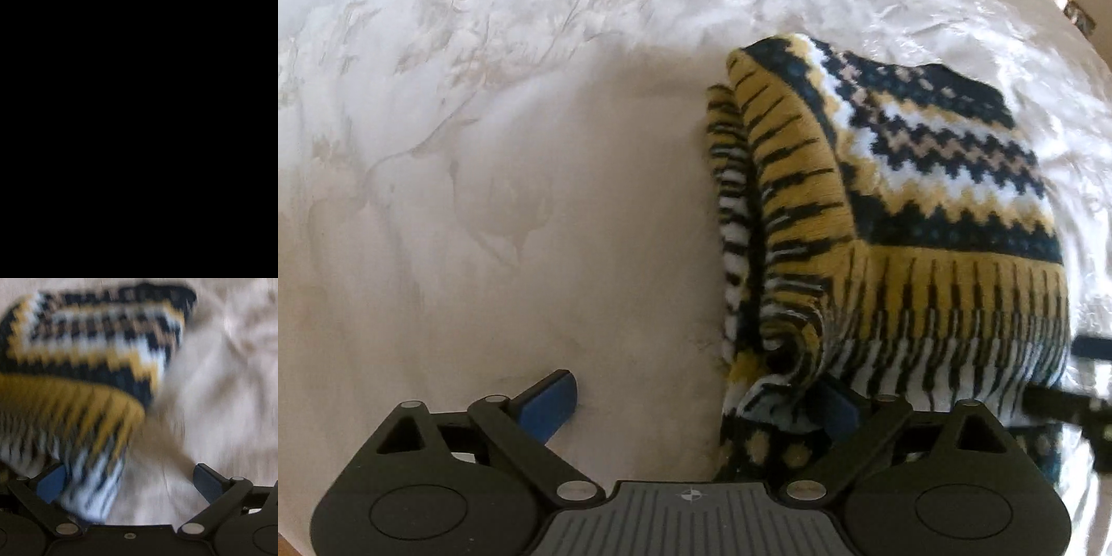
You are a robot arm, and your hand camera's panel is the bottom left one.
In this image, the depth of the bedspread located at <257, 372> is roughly 0.169 m.
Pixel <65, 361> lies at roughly 0.157 m from the camera.
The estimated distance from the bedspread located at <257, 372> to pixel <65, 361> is 0.166 m.
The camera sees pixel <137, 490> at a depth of 0.143 m.
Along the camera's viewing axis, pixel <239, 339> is 0.190 m out.
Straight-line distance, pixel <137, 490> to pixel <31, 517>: 0.091 m.
